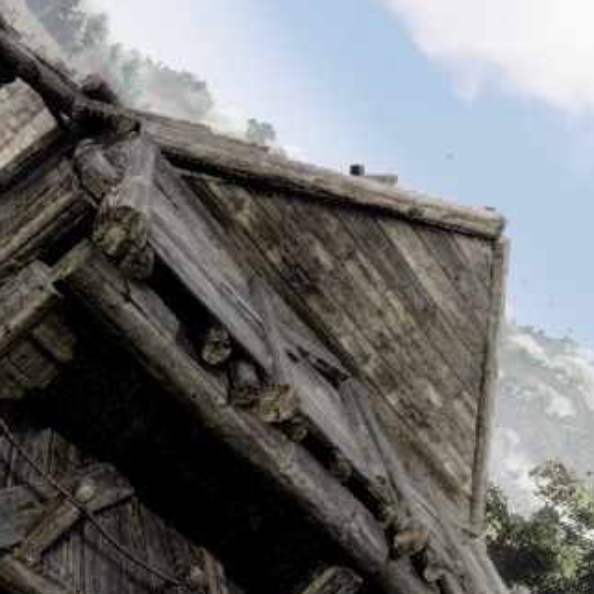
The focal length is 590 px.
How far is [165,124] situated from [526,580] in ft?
51.7

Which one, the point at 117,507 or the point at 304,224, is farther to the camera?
the point at 304,224

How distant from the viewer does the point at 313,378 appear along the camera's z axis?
283 inches

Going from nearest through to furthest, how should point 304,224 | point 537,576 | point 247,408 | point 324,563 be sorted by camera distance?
point 247,408 → point 324,563 → point 304,224 → point 537,576

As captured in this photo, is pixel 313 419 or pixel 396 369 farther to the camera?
pixel 396 369

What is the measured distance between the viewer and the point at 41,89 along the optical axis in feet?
32.3

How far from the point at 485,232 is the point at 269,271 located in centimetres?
308

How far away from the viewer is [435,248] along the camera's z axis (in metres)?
8.65

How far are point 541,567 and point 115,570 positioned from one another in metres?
14.2

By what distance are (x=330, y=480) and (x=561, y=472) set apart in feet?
42.6

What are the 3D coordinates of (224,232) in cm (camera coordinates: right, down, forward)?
(-92, -81, 733)

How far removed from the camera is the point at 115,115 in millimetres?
6621

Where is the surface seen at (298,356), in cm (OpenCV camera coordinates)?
(-2, 66, 676)

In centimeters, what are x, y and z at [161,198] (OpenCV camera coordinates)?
(-145, -105, 617)

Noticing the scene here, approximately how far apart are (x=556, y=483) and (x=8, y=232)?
15.6 metres

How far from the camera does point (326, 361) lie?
25.0 feet

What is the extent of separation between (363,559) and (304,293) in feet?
11.0

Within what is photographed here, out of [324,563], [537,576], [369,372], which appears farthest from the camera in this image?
[537,576]

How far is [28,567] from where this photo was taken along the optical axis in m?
4.76

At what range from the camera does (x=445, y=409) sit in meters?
9.65

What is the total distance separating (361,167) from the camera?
13.5 metres

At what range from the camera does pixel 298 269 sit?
26.4 feet

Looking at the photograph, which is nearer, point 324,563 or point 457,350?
point 324,563
